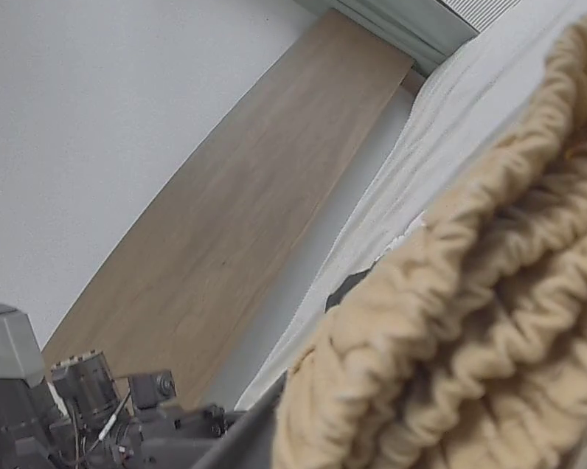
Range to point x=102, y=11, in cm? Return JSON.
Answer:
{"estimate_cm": 111.8}
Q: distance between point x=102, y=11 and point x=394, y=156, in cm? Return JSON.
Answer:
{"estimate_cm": 109.6}
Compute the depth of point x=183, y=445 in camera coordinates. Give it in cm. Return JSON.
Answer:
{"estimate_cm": 26.5}
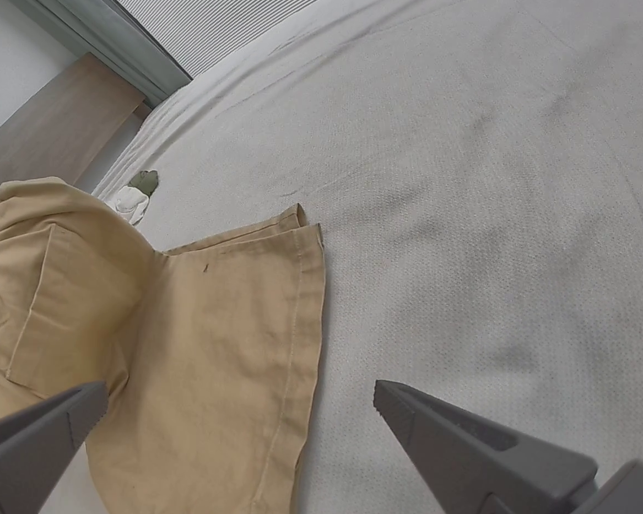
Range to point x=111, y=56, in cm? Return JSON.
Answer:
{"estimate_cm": 88.5}
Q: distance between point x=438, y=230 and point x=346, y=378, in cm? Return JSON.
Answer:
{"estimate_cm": 10.1}
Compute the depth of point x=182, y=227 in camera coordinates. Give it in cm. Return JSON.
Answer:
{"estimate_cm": 34.7}
